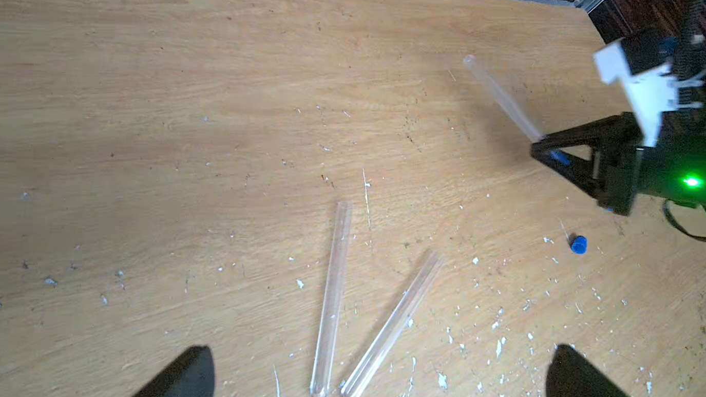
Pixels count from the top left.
Question: Picture this frame reflected across its vertical center line. On which side of the blue stopper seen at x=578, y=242, left or right, does the test tube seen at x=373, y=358 land?
Answer: right

Question: If the arm drove the camera straight at either of the test tube or the blue stopper at the same speed, which would leave less time to stop before impact?
Answer: the test tube

Question: First claim: the blue stopper is closer to the camera than the test tube. Second claim: the test tube is closer to the camera than the blue stopper. Which should be accepted, the second claim or the first claim?
Answer: the second claim

Question: To shift a digital zoom from framing the blue stopper to framing the test tube, which horizontal direction must the view pan in the image, left or right?
Answer: left

